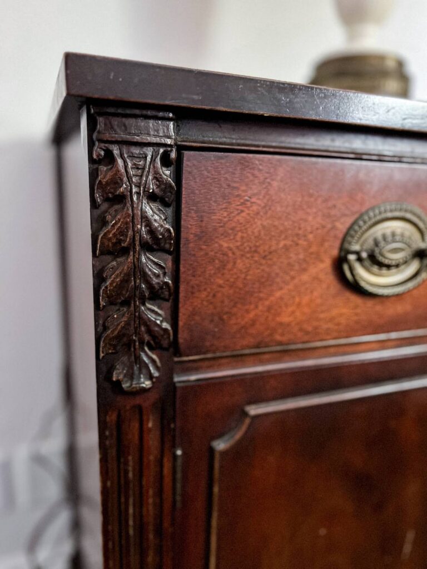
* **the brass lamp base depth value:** 0.668 meters
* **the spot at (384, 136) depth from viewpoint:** 0.486 meters
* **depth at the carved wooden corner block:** 0.427 meters
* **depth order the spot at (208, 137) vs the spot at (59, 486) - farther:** the spot at (59, 486)
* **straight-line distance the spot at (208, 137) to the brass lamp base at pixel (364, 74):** 0.316 meters
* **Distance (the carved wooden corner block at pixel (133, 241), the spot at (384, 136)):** 0.226 meters
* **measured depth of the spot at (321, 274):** 0.492 meters
